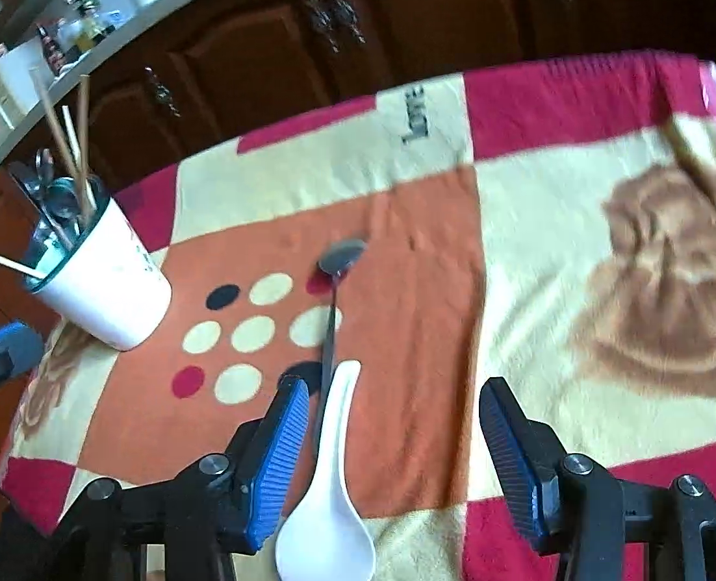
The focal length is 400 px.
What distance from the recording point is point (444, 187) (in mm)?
314

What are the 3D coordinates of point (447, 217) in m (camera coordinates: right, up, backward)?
(0.068, 0.055, -0.295)

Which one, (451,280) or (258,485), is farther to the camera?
(451,280)

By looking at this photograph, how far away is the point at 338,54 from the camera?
67.0 cm

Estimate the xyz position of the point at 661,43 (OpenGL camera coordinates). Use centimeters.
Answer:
(58.5, 48.8, -50.1)

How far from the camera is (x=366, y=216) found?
1.080 feet

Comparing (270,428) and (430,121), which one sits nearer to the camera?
(270,428)

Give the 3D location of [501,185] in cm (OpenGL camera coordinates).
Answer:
(11.2, 8.2, -29.2)

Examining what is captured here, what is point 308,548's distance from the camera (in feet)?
0.572

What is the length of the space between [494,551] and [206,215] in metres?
0.405

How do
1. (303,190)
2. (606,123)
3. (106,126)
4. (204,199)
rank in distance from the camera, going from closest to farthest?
(606,123) → (303,190) → (204,199) → (106,126)

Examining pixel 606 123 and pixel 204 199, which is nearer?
pixel 606 123

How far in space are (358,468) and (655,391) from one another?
162 millimetres

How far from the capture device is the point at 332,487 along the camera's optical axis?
0.189 meters

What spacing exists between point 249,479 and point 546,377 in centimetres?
16.7

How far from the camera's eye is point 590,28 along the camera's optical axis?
20.93 inches

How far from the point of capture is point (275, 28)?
63.4 centimetres

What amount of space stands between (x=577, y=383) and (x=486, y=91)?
263 mm

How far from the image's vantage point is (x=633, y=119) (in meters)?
0.261

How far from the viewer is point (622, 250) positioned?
217mm

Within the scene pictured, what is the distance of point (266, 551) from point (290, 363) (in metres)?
0.125

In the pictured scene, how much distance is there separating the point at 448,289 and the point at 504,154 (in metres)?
0.139

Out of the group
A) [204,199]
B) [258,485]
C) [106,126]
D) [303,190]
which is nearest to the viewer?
[258,485]
